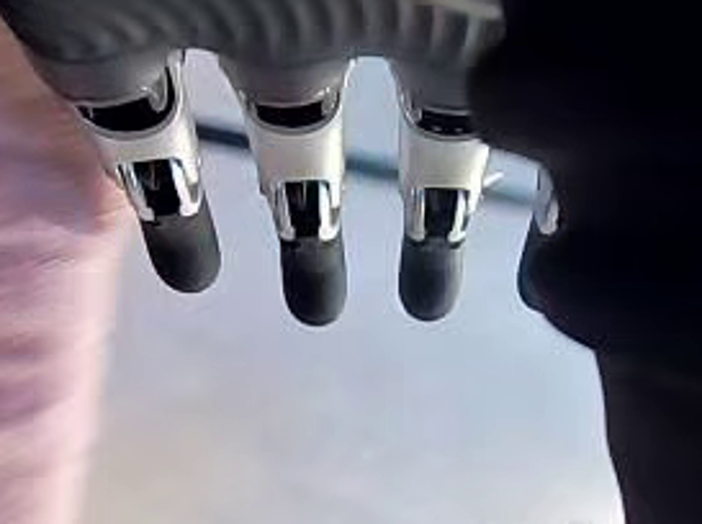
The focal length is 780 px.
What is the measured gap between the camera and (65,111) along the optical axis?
0.602ft

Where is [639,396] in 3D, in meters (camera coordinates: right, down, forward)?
(0.019, 0.009, 0.050)

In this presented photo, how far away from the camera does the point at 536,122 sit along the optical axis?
0.050 m

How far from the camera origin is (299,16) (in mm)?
74

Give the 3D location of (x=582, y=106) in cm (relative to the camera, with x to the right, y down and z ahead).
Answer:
(1.4, -0.9, 4.7)

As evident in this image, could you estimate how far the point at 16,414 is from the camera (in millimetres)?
210

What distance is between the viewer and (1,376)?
0.668ft

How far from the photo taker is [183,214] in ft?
0.496

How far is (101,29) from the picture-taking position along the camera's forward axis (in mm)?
76

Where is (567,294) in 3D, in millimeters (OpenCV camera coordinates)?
(14, 2, 51)

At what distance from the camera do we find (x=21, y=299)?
19.8 centimetres

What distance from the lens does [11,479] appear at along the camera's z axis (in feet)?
0.710
